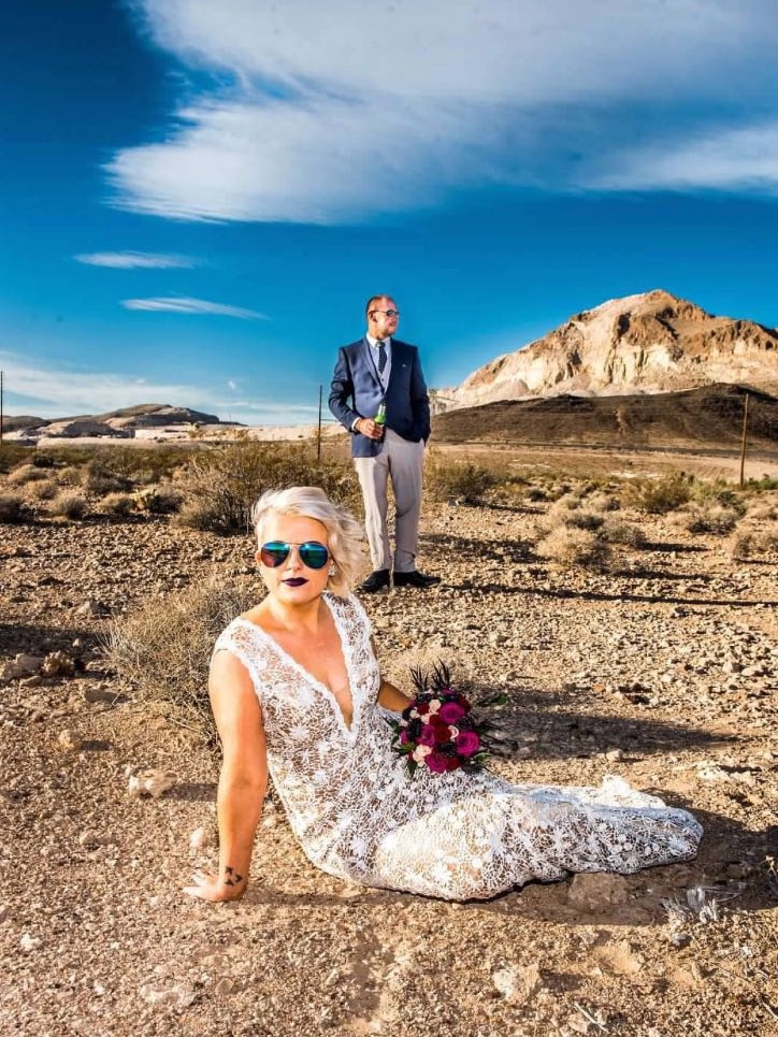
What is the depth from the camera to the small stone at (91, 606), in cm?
711.7
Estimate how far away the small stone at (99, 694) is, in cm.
518.8
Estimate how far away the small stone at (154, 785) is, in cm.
396.7
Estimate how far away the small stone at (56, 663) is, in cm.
553.9
